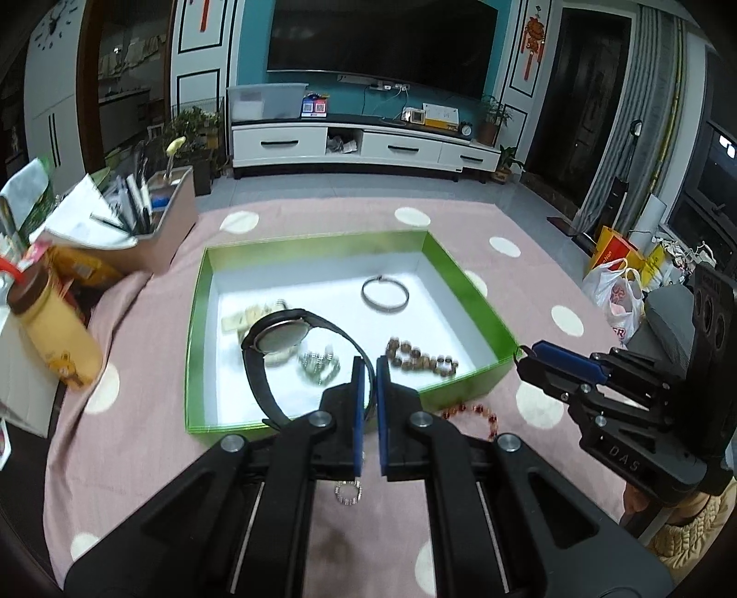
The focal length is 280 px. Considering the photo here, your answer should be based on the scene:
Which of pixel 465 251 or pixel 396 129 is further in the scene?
pixel 396 129

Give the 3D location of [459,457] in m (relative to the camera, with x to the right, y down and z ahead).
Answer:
(0.024, 0.043, 0.062)

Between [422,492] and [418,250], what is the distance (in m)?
0.292

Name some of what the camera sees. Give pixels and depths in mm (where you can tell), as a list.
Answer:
- brown cap [29,288]
- black watch [281,336]: 133 mm
- small sparkly ring [349,492]
- green box [465,295]: 302 mm
- silver bangle [385,295]

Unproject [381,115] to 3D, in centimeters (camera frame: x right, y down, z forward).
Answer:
(10.1, -134.3, 185.9)

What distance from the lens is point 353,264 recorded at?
35.8cm

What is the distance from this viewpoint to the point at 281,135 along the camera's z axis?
4.881ft

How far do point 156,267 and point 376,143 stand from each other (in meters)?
1.730

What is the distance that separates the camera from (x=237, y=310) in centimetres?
30.8

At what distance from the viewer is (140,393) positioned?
0.673ft

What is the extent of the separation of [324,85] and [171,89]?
1.116 meters

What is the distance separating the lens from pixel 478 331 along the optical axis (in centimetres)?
28.4

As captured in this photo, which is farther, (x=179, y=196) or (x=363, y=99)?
(x=363, y=99)

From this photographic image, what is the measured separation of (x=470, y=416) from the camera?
0.252 metres

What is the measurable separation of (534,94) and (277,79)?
2297 millimetres

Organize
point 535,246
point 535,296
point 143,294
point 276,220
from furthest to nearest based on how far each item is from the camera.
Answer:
point 535,246, point 276,220, point 535,296, point 143,294

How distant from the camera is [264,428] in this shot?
0.155 meters

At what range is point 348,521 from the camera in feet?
0.553
